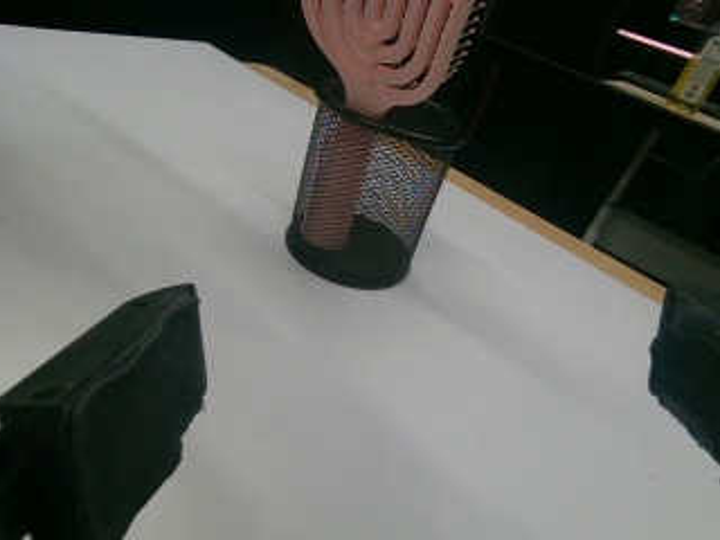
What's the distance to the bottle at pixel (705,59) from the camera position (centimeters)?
The range from the camera to the bottle at pixel (705,59) is 102 centimeters.
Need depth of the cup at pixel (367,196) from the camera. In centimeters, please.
Along the camera's viewing axis, the cup at pixel (367,196) is 26 centimeters out.
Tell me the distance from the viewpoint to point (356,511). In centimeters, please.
Seen from the camera, point (356,511) lies at a depth of 18 centimeters.
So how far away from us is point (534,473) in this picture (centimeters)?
Point (534,473) sits 21 centimeters from the camera.
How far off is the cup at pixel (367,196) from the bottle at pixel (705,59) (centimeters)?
A straight line from the bottle at pixel (705,59) to the cup at pixel (367,196) would be 115 centimeters long.
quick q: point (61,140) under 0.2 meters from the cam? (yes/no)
no
